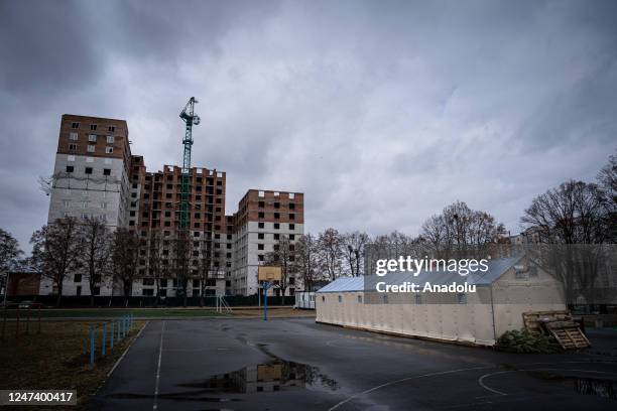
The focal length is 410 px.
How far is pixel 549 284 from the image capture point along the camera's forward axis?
22.0 metres

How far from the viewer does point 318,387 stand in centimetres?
1237

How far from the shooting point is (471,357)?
17.9 metres

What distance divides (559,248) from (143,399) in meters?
43.2

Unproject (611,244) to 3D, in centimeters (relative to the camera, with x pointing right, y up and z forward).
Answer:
(2886, -370, 3888)

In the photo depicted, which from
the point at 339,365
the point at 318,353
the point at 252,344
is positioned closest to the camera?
the point at 339,365

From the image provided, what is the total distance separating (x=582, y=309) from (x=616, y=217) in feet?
85.8

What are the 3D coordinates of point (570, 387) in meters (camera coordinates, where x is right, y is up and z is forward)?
(7.75, -5.39, 12.09)

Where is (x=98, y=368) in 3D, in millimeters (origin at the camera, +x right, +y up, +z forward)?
(-7709, -5971, 14969)

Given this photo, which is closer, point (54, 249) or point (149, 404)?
point (149, 404)

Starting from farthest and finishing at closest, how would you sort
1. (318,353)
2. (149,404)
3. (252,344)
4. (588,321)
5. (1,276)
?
(1,276) → (588,321) → (252,344) → (318,353) → (149,404)

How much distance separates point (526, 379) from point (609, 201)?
3053 centimetres

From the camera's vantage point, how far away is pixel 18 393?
1105 cm

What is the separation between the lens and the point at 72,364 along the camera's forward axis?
51.3 ft

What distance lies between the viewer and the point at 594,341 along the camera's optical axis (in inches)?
905

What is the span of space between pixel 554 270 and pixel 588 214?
7.22m

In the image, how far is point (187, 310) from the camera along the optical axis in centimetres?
6725

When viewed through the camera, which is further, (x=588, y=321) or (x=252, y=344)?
(x=588, y=321)

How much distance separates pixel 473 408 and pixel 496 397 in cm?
146

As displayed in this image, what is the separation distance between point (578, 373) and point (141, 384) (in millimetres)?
14614

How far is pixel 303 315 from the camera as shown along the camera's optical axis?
171 feet

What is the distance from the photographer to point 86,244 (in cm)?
7269
